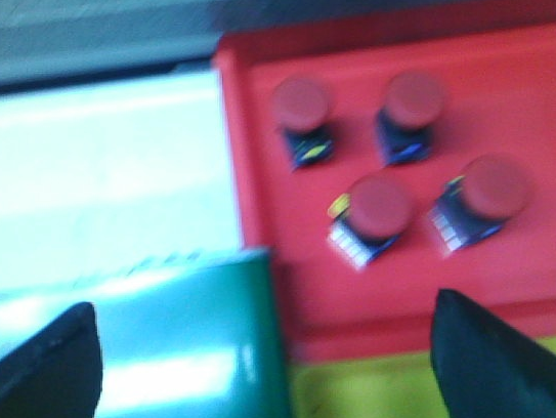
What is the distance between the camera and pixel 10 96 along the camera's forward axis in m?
0.40

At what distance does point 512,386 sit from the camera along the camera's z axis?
0.279 ft

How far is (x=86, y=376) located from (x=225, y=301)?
177 mm

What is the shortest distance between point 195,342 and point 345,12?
0.780 feet

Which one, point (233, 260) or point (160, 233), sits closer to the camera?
point (233, 260)

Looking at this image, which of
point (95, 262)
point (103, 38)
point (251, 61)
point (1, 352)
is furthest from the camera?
point (251, 61)

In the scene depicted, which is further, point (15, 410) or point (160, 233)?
point (160, 233)

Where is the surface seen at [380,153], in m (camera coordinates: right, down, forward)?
(0.076, -0.041, 0.375)

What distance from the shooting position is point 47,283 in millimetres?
357

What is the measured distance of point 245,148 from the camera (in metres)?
0.35

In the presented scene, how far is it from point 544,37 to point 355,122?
0.536ft

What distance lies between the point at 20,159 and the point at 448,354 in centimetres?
37.1

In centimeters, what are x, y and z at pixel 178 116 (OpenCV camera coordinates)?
(-7.8, -7.3, 39.4)

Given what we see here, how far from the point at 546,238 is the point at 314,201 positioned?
0.519 feet

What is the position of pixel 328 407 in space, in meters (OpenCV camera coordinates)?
(0.032, 0.126, 0.326)

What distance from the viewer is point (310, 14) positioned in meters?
0.34

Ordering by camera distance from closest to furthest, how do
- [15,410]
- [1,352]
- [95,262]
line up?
[15,410] < [1,352] < [95,262]

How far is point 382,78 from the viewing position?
1.298ft

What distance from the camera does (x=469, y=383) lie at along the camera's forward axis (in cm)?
10.0

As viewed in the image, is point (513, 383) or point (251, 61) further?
point (251, 61)

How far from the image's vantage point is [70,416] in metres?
0.10

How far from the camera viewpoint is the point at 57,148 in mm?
388

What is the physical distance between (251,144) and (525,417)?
298 millimetres
